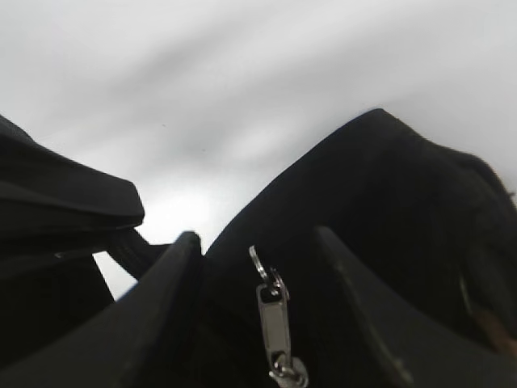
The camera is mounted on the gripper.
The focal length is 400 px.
the bag at <347, 268> separation from fingertips - 3.6 centimetres.
